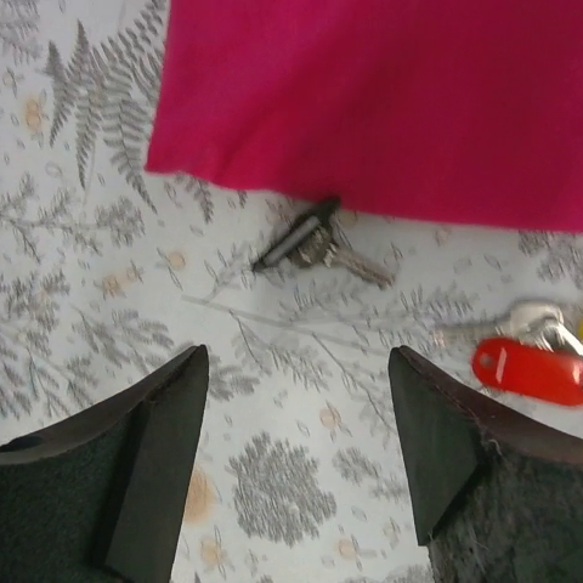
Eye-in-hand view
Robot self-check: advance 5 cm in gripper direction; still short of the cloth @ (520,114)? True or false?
true
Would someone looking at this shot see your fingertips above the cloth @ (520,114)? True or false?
false
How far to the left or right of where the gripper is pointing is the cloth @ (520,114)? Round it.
right by 8 cm
